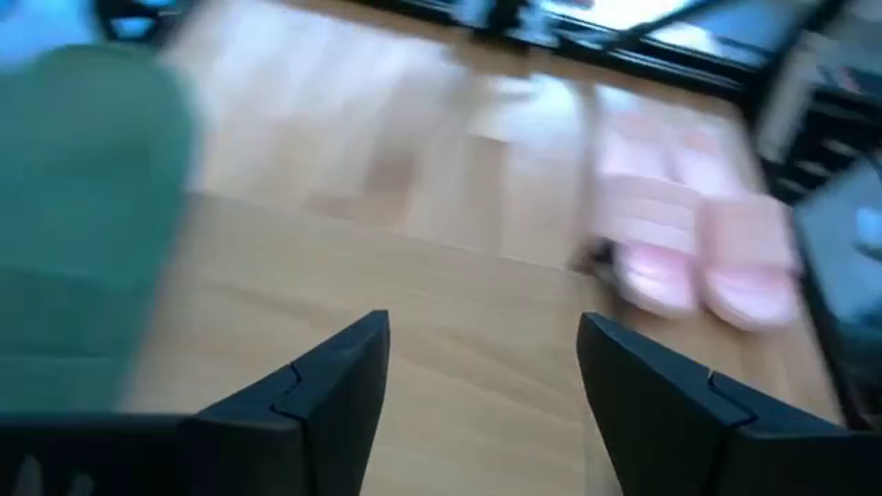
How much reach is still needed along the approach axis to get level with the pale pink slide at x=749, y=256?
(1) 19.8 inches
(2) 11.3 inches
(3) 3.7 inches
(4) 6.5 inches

2

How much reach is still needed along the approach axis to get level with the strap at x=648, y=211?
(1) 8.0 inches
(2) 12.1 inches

2

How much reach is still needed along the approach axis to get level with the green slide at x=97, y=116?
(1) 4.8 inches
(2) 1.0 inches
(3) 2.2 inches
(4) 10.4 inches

1

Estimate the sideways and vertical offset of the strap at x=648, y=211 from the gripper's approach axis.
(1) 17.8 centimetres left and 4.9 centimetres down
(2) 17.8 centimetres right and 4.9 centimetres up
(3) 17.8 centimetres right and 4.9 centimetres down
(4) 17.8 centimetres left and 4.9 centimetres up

3

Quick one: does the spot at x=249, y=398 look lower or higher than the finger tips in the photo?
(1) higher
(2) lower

2

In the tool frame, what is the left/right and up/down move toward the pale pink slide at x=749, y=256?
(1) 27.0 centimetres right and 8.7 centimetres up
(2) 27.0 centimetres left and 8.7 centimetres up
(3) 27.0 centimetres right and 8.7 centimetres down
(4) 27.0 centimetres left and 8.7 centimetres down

3

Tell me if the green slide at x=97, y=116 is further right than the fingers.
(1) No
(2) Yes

1

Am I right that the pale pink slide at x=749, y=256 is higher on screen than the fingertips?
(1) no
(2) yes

2

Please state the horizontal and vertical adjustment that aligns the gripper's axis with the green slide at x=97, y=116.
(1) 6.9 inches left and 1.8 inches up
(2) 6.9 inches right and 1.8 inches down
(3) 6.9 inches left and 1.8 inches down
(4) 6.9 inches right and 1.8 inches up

1

